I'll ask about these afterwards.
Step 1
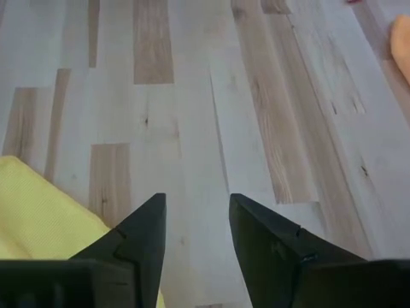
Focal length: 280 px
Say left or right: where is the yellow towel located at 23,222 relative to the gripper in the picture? left
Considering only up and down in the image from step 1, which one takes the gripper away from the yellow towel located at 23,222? up
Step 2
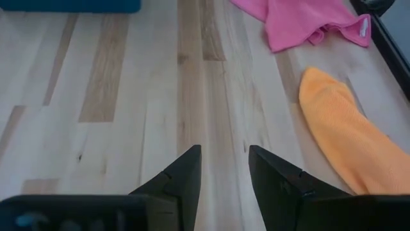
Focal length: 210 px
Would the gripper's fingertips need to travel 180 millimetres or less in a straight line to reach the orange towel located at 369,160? No
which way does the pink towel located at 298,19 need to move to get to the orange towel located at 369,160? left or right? right
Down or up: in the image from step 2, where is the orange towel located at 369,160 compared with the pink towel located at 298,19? down
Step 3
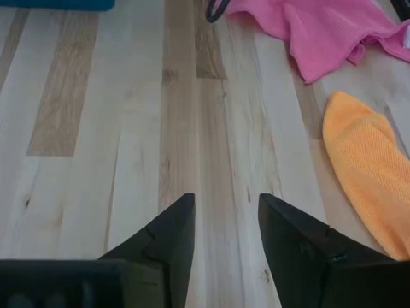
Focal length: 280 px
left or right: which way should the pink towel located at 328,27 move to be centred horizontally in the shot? left
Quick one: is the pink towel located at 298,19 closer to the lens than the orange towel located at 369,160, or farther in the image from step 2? farther
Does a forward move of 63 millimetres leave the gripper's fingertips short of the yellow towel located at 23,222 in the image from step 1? Yes
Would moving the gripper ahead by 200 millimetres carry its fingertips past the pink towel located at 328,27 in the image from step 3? No
